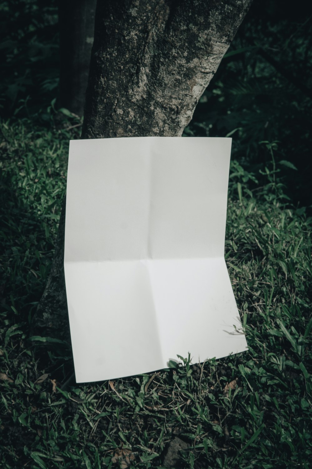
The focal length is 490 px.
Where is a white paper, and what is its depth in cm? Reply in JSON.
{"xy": [148, 255], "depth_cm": 115.9}
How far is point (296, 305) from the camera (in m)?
1.397
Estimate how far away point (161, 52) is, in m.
1.074
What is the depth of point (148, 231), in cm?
115.0
